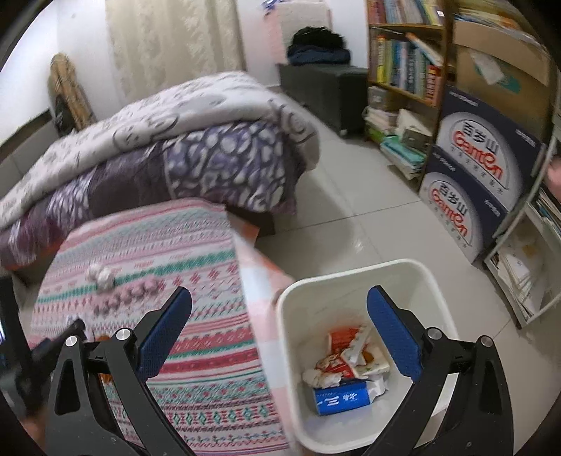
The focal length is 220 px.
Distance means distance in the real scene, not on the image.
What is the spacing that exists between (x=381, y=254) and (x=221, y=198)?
18.90 inches

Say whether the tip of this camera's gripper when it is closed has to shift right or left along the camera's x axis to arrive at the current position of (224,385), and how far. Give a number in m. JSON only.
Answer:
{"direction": "left", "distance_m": 0.064}

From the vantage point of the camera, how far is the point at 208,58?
5.453ft

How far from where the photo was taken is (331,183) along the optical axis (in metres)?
0.854

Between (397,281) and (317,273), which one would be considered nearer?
(397,281)

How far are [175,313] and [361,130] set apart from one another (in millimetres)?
1270

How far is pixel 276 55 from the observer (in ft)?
5.214

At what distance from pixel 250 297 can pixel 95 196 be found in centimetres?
50.5

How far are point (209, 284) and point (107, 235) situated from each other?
0.306m

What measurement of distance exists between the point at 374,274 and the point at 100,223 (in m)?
0.609

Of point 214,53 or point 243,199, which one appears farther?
point 214,53

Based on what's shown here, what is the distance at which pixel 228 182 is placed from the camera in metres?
0.453

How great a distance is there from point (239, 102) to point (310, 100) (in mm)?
1146

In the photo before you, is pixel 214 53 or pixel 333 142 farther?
pixel 214 53

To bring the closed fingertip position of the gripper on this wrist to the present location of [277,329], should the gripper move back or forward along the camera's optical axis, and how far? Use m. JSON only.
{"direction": "forward", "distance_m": 0.107}

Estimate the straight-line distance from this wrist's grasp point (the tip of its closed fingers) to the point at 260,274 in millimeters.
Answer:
174

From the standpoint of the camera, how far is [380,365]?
348 mm

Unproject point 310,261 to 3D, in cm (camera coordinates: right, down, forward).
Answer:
(8.6, 9.4, 61.6)

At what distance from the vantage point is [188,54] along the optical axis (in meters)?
1.573

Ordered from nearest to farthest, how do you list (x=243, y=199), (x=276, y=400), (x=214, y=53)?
1. (x=276, y=400)
2. (x=243, y=199)
3. (x=214, y=53)

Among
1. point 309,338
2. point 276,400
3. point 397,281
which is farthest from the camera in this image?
point 309,338

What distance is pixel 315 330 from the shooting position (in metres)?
0.399

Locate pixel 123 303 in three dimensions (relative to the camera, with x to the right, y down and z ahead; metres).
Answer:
(-0.254, 0.119, 0.265)

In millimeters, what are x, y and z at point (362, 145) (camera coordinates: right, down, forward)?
(441, -454, 1058)

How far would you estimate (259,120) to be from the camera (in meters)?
0.460

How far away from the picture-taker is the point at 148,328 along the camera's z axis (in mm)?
68

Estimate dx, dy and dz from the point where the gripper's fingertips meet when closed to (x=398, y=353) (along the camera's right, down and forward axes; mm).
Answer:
(48, 15, -60)
